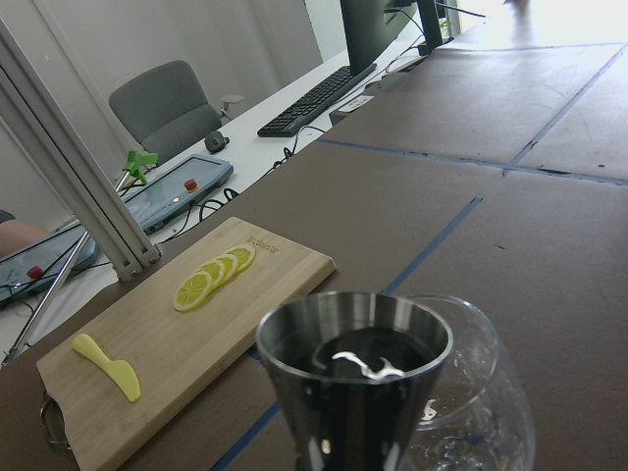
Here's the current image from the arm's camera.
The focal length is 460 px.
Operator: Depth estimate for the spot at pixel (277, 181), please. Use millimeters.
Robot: 808
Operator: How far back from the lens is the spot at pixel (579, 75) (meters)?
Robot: 0.742
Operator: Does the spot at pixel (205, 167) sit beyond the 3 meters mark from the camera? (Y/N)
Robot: N
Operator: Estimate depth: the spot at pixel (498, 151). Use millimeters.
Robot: 640
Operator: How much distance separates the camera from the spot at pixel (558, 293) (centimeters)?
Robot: 41.7
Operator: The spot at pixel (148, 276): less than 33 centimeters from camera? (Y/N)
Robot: N
